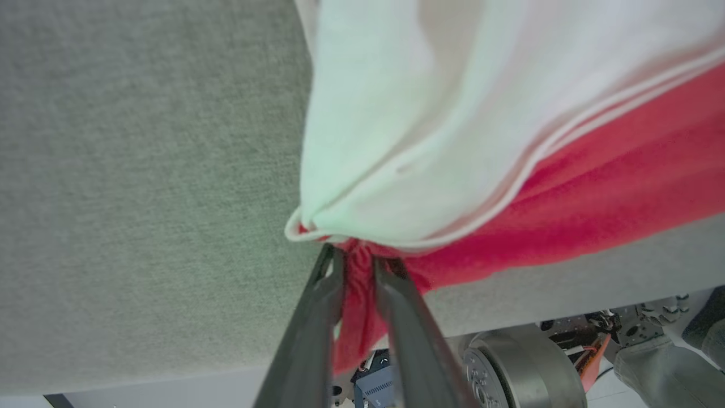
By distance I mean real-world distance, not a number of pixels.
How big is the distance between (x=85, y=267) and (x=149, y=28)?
0.087 meters

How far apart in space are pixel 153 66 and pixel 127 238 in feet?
0.185

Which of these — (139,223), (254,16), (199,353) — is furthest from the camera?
(199,353)

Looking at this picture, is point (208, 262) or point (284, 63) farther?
point (208, 262)

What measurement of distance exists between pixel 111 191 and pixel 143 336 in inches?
2.82

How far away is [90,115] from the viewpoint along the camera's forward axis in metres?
0.070

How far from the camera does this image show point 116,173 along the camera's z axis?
0.077 metres

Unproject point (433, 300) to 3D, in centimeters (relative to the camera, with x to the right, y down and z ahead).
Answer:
(3.1, 4.5, 11.7)

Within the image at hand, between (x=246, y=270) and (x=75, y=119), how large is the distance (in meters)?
0.065

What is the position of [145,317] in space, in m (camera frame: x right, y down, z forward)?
(-0.086, 0.049, 0.106)

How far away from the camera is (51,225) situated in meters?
0.085

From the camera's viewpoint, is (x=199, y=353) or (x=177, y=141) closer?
(x=177, y=141)

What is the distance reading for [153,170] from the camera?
7.7cm

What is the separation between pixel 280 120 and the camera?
72 millimetres

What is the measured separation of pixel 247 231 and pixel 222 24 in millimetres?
57

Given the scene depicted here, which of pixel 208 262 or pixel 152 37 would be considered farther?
pixel 208 262

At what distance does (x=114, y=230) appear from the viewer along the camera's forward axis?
8.6 centimetres

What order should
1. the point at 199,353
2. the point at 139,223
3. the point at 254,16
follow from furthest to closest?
the point at 199,353, the point at 139,223, the point at 254,16

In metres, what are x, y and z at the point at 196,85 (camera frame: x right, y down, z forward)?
(-0.041, -0.027, 0.068)

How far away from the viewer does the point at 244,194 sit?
0.081 metres

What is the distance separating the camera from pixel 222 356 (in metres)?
0.121

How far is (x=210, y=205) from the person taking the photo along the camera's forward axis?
0.270 feet

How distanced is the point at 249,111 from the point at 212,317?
8.5cm
